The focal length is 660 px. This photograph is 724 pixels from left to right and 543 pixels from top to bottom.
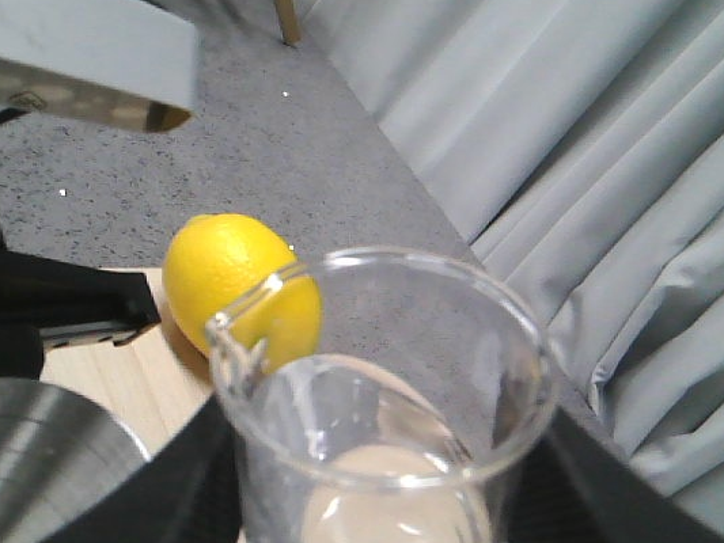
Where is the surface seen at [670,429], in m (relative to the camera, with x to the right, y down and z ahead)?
(0.262, 0.134, 0.565)

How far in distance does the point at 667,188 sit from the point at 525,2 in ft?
0.828

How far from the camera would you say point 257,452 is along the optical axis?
0.287 feet

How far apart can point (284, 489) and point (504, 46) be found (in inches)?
26.45

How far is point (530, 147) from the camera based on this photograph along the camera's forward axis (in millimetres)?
642

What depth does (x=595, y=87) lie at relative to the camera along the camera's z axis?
2.001 feet

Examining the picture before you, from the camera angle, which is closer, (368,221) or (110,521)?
(110,521)

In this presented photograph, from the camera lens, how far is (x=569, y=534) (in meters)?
0.082

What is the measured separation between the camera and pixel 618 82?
612 millimetres

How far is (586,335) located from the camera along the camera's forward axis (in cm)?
60.3

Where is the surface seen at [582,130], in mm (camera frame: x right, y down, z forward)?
(213, -136, 635)

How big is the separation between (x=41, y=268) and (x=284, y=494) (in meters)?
0.116

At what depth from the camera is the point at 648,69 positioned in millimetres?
596

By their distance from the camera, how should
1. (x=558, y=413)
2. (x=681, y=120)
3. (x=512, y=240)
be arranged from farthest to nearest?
(x=512, y=240) → (x=681, y=120) → (x=558, y=413)

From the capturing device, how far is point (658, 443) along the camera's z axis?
57.0 cm

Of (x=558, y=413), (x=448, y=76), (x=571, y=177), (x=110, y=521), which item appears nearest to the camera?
(x=110, y=521)

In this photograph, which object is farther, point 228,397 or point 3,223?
point 3,223

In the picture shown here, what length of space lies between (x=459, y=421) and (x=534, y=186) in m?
0.567

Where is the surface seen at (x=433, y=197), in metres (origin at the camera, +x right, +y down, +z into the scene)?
(0.078, -0.080, 0.715)

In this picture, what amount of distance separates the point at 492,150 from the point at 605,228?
14.2 centimetres

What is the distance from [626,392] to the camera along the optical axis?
1.914 ft

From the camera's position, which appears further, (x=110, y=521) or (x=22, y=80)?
(x=22, y=80)
